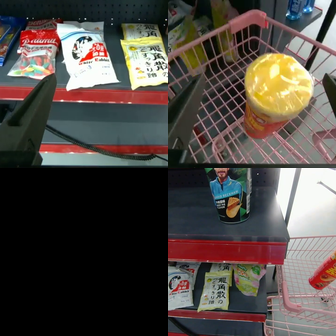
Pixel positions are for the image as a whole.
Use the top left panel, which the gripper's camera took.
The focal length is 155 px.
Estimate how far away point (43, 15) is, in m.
0.46
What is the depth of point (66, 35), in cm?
35.5
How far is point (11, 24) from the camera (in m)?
0.44
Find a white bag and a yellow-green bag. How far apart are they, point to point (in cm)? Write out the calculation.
White bag: at (86, 54), depth ≈ 34.7 cm
Yellow-green bag: at (148, 58), depth ≈ 36.7 cm
Offset across the image ≈ 14.6 cm
Depth offset = 36.7 − 34.7 = 2.0 cm
Straight-line distance = √(offset across the image² + depth offset²) = √(14.6² + 2.0²) = 14.7 cm
